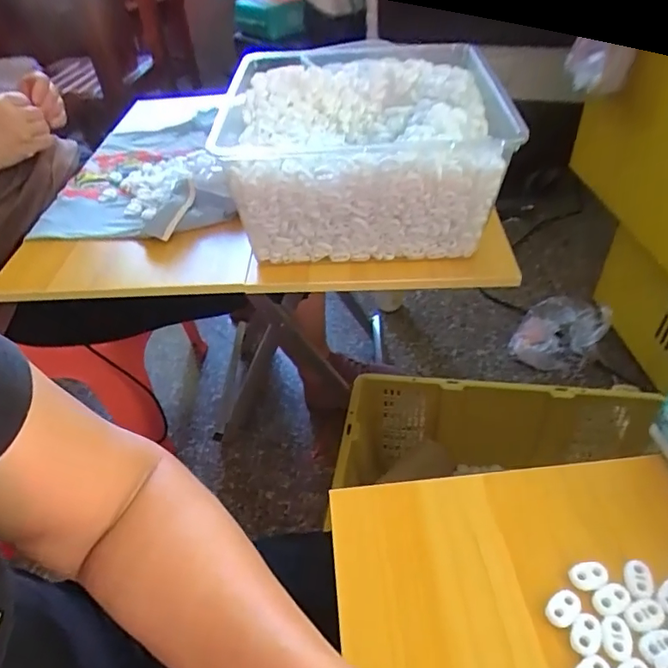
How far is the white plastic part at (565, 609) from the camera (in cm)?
29.8
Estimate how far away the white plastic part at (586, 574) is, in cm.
30.9
